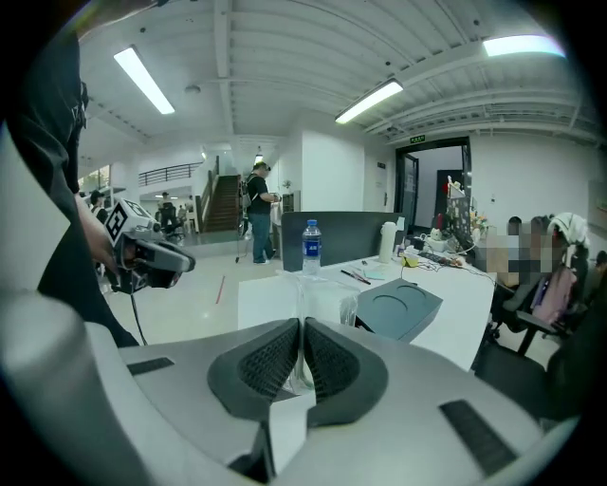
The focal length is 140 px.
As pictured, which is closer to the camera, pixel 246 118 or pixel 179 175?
pixel 246 118

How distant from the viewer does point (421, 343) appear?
0.233 meters

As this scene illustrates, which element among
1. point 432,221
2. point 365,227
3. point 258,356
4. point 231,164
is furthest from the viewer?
point 231,164

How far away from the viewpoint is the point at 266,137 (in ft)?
8.735

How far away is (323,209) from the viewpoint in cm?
261.0

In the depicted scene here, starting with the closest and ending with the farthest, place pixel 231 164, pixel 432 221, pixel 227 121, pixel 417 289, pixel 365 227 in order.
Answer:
pixel 417 289
pixel 365 227
pixel 227 121
pixel 432 221
pixel 231 164

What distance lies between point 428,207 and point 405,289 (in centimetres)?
397.0

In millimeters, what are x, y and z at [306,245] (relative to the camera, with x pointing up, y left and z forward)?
(-1, -12, 453)

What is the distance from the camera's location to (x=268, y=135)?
8.746 ft

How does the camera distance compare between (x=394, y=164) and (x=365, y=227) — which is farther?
(x=394, y=164)

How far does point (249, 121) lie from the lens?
217.3cm

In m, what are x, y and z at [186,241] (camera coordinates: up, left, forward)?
(0.086, 2.883, 2.960)

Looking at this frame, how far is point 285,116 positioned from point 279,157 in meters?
1.020

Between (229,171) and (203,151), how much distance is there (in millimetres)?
1017

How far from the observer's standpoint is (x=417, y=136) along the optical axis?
189.0 cm

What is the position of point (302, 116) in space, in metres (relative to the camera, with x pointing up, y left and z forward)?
(2.230, 0.019, 1.984)

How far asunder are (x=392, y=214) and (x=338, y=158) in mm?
2260

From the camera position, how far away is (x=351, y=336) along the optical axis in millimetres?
76

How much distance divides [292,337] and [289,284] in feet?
1.398

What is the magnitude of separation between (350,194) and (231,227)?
11.084 ft

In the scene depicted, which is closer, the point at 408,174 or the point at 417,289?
the point at 417,289

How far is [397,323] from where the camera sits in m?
0.233

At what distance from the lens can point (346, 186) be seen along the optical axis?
2657 millimetres
